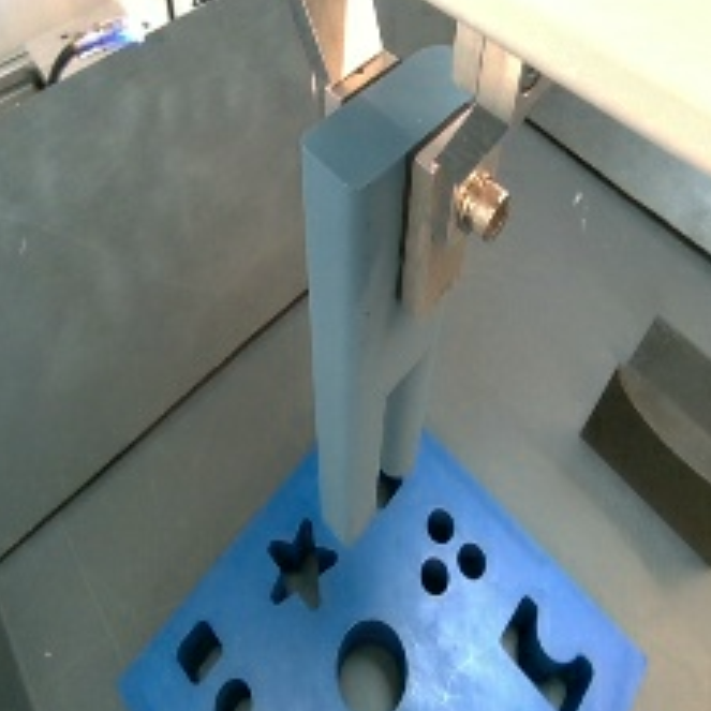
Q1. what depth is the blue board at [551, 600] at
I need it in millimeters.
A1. about 319 mm

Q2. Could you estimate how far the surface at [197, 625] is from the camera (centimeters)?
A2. about 31.7 cm

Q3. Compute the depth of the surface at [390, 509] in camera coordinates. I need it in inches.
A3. about 13.6 in

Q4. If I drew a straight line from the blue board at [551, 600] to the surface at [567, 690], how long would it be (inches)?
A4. about 2.0 in

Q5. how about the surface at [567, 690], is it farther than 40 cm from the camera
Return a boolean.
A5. false

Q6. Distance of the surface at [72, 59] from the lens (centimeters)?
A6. about 58.1 cm

